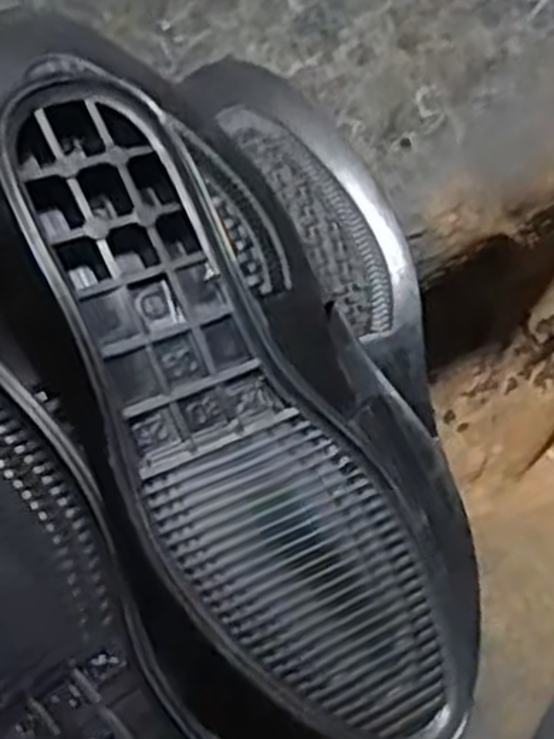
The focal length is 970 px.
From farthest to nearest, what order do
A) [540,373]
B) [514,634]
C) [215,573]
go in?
1. [540,373]
2. [514,634]
3. [215,573]

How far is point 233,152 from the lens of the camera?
16.76 inches

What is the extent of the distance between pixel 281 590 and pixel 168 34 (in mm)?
303

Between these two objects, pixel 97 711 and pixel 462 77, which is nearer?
pixel 97 711

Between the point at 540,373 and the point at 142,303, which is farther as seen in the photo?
the point at 540,373

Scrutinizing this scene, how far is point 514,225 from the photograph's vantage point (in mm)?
493

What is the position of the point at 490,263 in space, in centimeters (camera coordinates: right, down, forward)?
(13.2, -6.3, 60.0)

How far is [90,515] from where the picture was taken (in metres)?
0.368

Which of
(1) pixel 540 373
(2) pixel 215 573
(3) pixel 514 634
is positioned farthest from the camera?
(1) pixel 540 373

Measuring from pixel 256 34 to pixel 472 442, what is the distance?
0.284 m

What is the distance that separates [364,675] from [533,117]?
0.293 metres

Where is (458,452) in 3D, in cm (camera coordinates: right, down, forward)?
(12.2, 5.7, 64.6)

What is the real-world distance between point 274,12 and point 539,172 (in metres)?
0.156

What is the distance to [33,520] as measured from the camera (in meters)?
0.370

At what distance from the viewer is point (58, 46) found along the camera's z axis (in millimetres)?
410

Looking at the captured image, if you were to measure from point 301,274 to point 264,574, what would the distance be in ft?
0.440

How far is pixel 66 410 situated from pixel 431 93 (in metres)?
0.250

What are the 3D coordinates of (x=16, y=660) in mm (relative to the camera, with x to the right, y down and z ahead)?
(-96, 109, 362)

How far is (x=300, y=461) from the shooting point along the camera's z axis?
1.210ft

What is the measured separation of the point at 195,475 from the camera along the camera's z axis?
354mm

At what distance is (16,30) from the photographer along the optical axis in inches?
15.92

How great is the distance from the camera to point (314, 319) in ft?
1.381

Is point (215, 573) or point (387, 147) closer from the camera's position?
point (215, 573)
